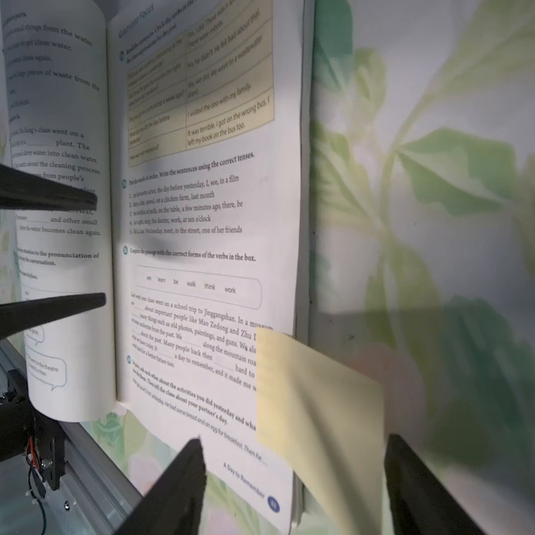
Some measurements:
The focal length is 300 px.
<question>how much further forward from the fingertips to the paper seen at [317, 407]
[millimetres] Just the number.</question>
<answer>24</answer>
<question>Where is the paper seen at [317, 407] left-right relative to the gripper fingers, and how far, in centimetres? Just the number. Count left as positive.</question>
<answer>-1.3</answer>
